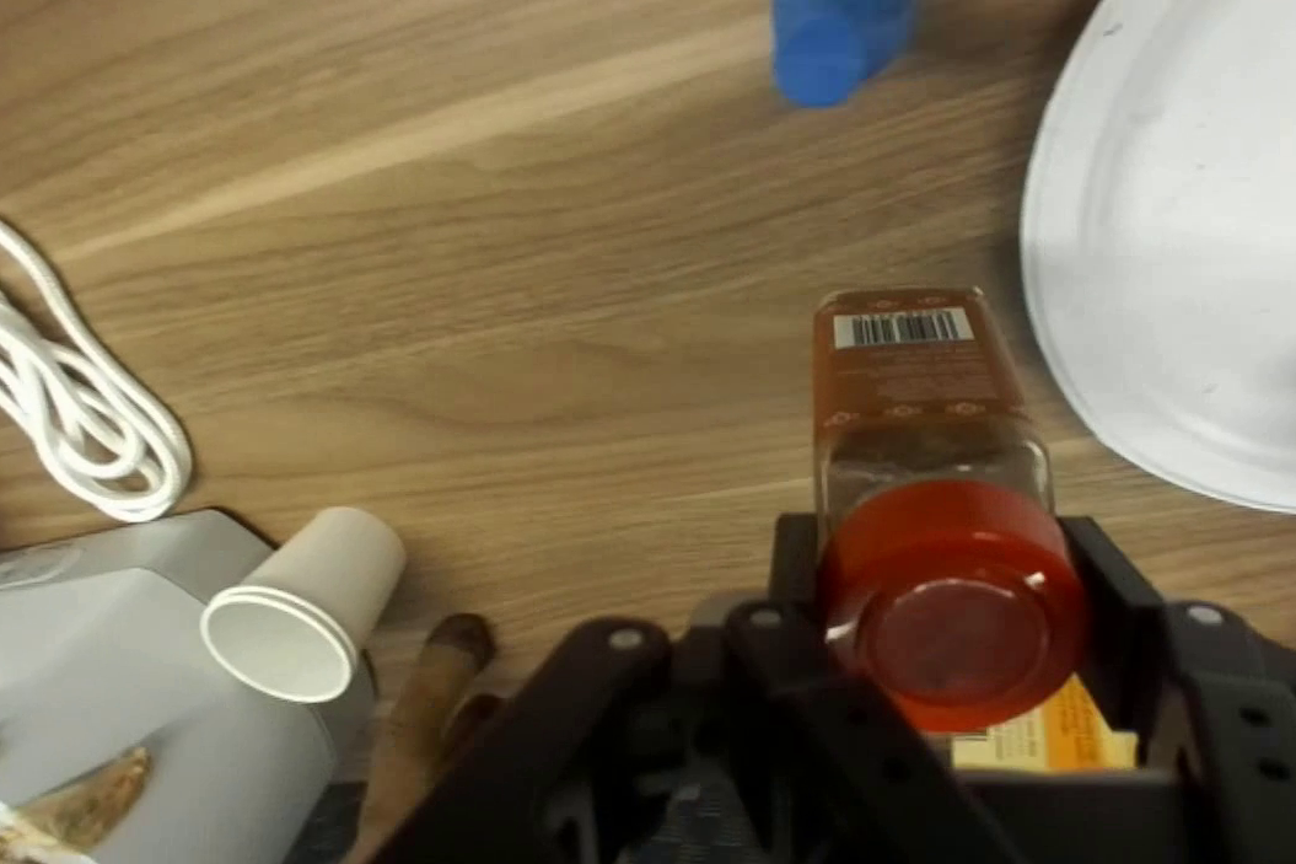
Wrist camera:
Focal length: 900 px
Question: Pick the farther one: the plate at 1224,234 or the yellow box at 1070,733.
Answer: I think the yellow box.

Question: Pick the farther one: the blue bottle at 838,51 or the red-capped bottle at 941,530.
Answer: I think the blue bottle.

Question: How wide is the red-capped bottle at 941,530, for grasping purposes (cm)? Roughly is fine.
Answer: I'd say 4 centimetres.

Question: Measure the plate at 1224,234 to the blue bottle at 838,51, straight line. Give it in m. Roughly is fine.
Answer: The distance is about 0.17 metres.

